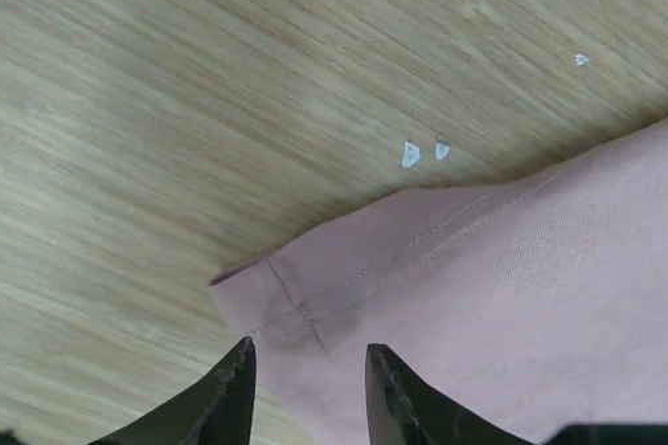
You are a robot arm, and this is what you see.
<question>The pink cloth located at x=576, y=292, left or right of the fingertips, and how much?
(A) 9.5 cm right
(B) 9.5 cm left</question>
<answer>(A) 9.5 cm right</answer>
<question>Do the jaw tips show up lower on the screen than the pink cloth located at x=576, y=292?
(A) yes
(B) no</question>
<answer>(A) yes</answer>
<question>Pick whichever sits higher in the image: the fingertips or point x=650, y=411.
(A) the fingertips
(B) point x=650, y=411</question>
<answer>(A) the fingertips</answer>
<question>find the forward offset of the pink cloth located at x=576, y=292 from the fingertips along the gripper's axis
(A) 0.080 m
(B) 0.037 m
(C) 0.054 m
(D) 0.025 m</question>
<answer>(B) 0.037 m</answer>
